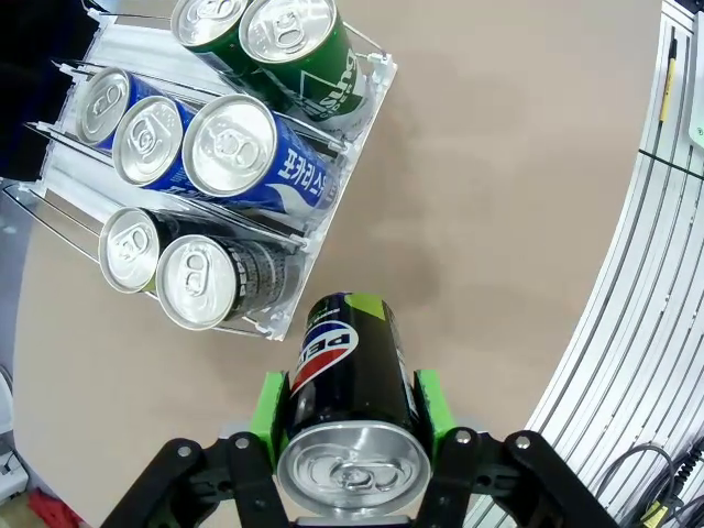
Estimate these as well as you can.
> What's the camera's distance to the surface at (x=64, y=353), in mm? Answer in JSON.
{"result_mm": 382}
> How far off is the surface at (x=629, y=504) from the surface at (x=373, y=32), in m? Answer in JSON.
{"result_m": 0.68}
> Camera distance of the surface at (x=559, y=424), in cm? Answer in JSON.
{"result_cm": 42}
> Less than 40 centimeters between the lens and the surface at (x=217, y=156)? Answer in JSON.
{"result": true}
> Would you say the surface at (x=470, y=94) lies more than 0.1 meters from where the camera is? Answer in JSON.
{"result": true}
